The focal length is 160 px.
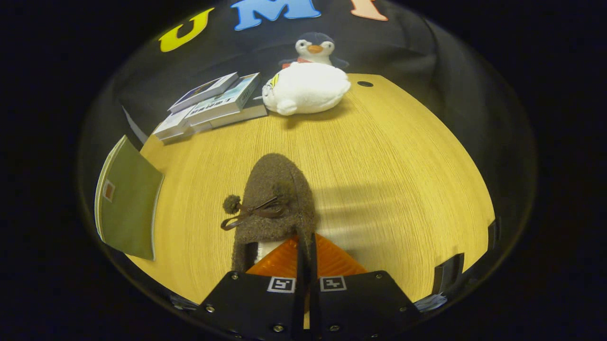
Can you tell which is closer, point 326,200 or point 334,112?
point 326,200

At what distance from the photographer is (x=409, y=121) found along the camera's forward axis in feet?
0.97

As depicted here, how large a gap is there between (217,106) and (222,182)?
0.689 ft

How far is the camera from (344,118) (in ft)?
1.02

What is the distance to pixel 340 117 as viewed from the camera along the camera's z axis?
1.026 feet

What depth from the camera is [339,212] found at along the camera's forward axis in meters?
0.21

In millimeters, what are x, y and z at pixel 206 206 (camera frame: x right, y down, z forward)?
(-183, 62, 231)

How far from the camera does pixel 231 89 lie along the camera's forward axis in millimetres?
338

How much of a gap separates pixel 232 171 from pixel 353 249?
25.1cm

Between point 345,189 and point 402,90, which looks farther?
point 402,90

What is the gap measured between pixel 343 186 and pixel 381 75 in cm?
63.1

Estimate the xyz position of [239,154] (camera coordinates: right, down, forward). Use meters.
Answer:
(-0.135, -0.050, 0.284)

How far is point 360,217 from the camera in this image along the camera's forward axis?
0.663 ft

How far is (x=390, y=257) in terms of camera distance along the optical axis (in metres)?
0.16

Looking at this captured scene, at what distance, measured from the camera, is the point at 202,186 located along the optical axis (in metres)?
0.25

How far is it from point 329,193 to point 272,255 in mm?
143

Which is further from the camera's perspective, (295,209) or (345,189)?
(345,189)
